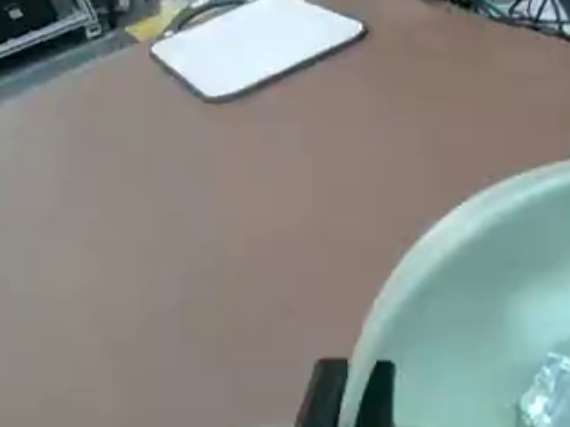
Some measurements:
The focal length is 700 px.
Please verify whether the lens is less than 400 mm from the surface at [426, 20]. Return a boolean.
false
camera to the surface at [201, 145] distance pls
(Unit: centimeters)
81.3 cm from the camera.
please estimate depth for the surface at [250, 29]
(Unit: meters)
Around 1.068 m.
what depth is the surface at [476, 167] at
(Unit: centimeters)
Roughly 61.6 cm.
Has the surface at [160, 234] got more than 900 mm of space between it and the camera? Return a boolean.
false
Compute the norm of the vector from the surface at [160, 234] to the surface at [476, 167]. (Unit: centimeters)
About 30.1 cm.
